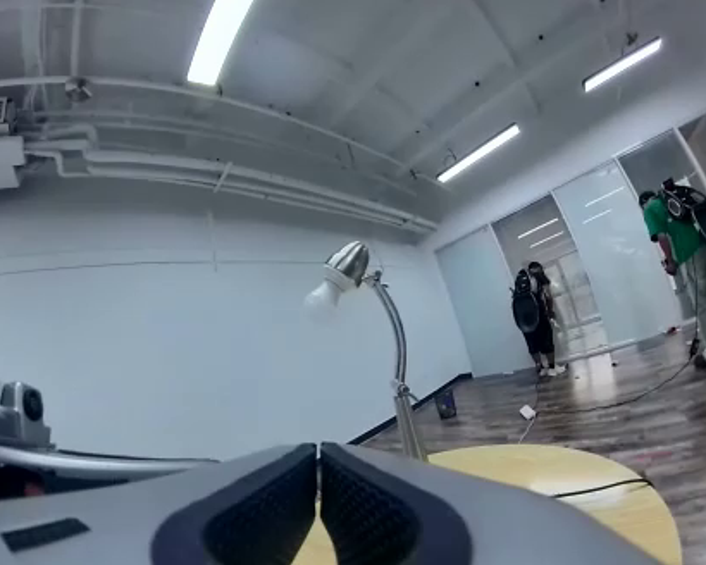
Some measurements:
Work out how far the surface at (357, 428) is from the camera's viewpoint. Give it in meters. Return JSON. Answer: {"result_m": 2.651}
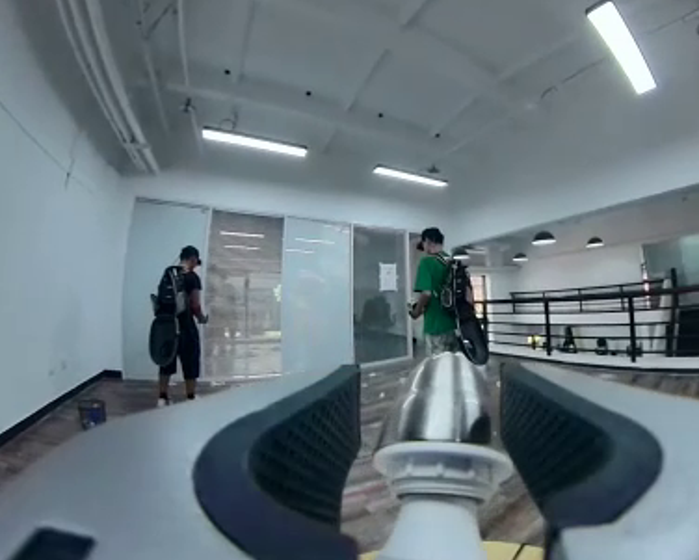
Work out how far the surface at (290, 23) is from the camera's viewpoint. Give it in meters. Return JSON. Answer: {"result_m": 2.321}
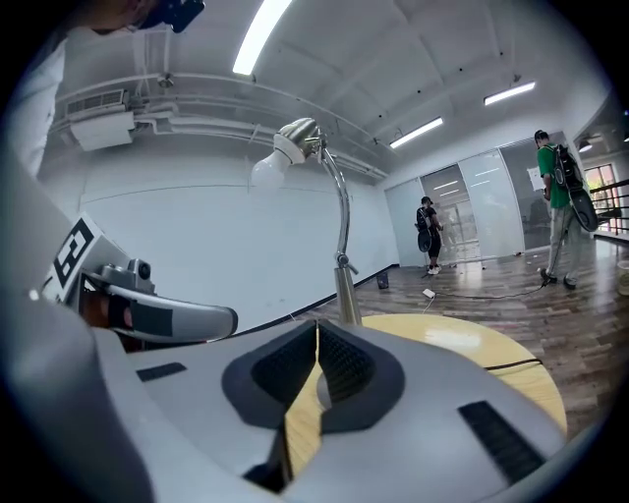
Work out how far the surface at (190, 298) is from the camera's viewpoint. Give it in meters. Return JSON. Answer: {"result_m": 1.513}
